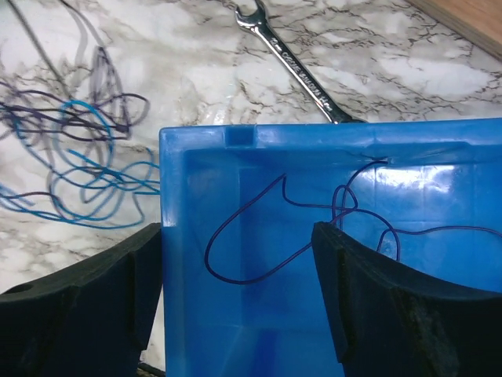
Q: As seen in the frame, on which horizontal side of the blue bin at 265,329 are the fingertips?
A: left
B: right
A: A
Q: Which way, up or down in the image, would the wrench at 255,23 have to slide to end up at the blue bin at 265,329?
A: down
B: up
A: A
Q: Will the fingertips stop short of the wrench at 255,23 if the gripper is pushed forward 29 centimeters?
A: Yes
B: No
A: B
